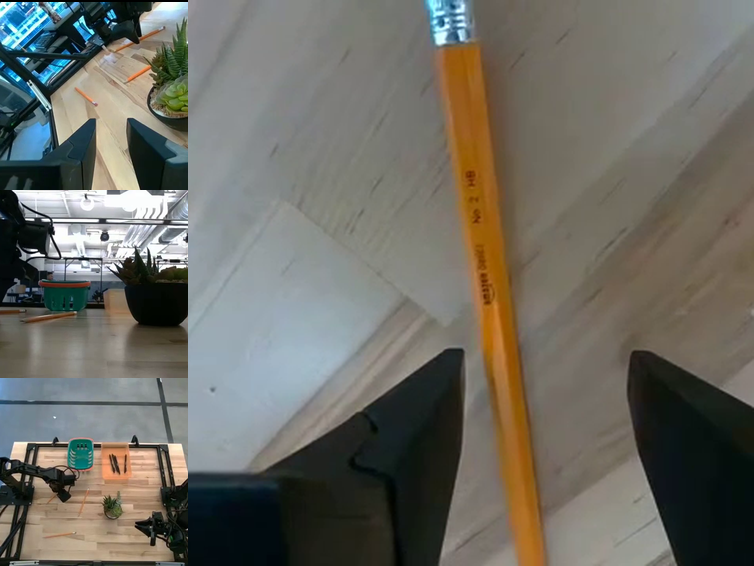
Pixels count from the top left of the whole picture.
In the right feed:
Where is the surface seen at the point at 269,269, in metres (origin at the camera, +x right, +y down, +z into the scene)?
(-0.043, -0.003, 0.113)

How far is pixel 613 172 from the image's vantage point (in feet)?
0.321

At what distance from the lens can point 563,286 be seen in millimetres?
108

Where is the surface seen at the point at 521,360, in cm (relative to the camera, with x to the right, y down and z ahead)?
(1.2, 1.8, 11.6)

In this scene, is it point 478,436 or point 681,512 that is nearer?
point 681,512

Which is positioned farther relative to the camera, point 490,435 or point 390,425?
point 490,435

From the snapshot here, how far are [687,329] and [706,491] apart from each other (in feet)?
0.153

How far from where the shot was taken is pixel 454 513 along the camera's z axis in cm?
14.3

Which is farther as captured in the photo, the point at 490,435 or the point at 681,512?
the point at 490,435

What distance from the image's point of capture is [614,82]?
9.2 centimetres

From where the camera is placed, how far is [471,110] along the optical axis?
0.292ft

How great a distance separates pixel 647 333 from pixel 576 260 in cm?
2.4

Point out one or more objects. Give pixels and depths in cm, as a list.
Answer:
- pencil (482, 254): 9.9 cm

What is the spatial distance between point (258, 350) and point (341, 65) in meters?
0.066

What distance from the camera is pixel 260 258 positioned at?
11.2cm

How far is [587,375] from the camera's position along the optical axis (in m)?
0.117

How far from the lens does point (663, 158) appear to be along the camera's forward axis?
9.6 centimetres
